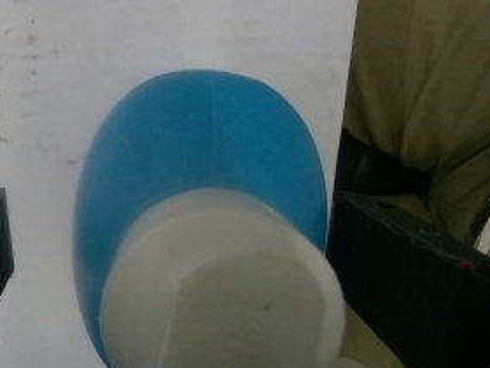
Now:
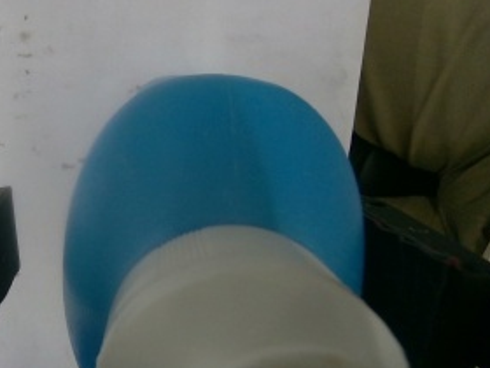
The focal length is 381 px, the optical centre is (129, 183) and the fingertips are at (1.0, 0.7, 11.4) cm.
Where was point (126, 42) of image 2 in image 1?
[127, 45]
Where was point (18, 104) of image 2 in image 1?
[25, 103]
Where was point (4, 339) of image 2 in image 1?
[8, 328]
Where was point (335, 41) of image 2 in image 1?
[324, 44]
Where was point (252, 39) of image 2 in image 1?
[246, 42]
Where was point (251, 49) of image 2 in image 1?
[245, 52]
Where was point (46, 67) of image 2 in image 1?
[52, 68]
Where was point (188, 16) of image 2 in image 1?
[185, 20]
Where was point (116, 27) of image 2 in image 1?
[117, 30]
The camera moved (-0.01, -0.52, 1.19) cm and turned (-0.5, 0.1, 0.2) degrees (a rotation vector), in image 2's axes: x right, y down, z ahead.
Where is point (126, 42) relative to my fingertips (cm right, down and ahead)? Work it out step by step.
Match in image 1: (127, 45)
Lens distortion: small
With the camera's turn undone = (127, 45) rotated by (0.5, -0.1, -0.2) degrees = (126, 41)
Disparity in y = 41 − 42 = -1 px, too small to triangulate
Depth ≈ 21.1 cm
Right of the camera = (x − centre x) × depth ÷ focal length = (126 − 129) × 21.1 ÷ 381 = -0.2 cm
Down from the camera = (y − centre y) × depth ÷ focal length = (42 − 183) × 21.1 ÷ 381 = -7.8 cm
From the fingertips = (right, down, depth) − fingertips = (-0.2, -7.8, 21.1) − (1.0, 0.7, 11.4) = (-1.2, -8.5, 9.7) cm
Between the fingers? no
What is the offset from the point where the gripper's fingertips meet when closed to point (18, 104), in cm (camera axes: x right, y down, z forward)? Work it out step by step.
Match in image 1: (25, 103)
Lens distortion: small
With the camera's turn undone = (25, 103) rotated by (0.5, -0.1, -0.2) degrees = (24, 100)
Disparity in x = 24 − 18 = 6 px, too small to triangulate
Depth ≈ 22.1 cm
Right of the camera = (x − centre x) × depth ÷ focal length = (18 − 129) × 22.1 ÷ 381 = -6.4 cm
Down from the camera = (y − centre y) × depth ÷ focal length = (104 − 183) × 22.1 ÷ 381 = -4.6 cm
From the fingertips = (right, down, depth) − fingertips = (-6.4, -4.6, 22.1) − (1.0, 0.7, 11.4) = (-7.4, -5.3, 10.7) cm
Between the fingers? no
